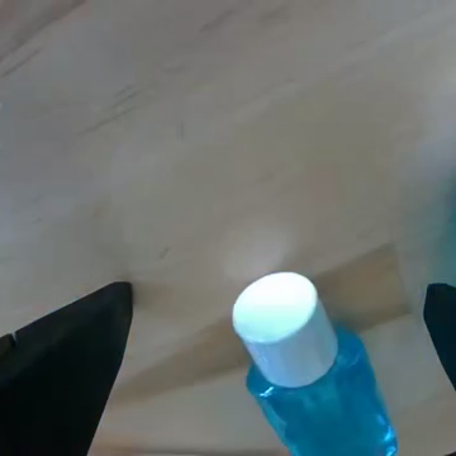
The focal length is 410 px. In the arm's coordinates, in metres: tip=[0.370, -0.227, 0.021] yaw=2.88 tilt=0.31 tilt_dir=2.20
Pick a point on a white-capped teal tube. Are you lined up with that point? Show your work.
White-capped teal tube: pixel (308, 365)
Spot straight below the gripper: (275, 303)
Offset right in the image ~ 0.004 m
Offset up in the image ~ -0.008 m
Image right, in the arm's axes = (cos(yaw), sin(yaw)) = (cos(2.88), sin(2.88)) = (-0.966, 0.259)
Image up, in the arm's axes = (-sin(yaw), cos(yaw)) = (-0.259, -0.966)
Move = offset right * image right + offset up * image up = 0.004 * (-0.966, 0.259) + (-0.008) * (-0.259, -0.966) = (-0.002, 0.009) m
Goal = tip + move = (0.370, -0.227) + (-0.002, 0.009) = (0.368, -0.218) m
Length of the move = sqrt((-0.002)**2 + 0.009**2) = 0.009 m
Lined up (within 0.02 m)? 0.009 < 0.02, so yes
